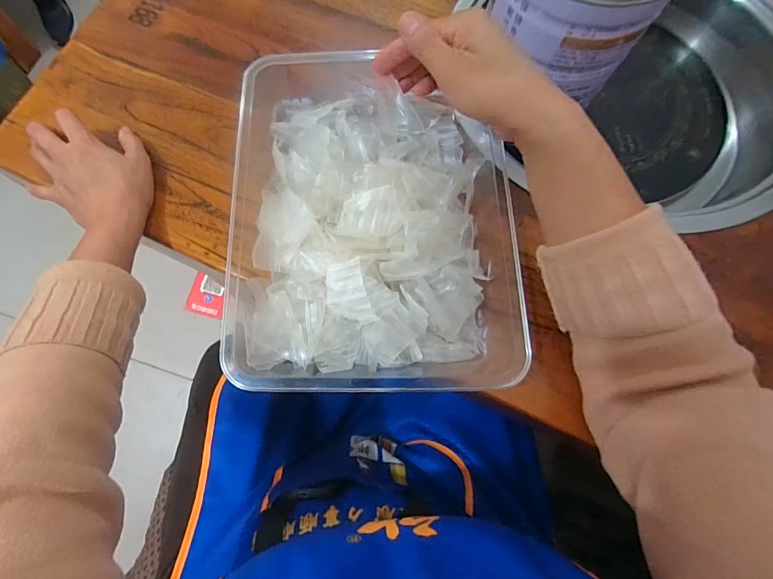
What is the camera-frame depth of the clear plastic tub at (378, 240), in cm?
35.2
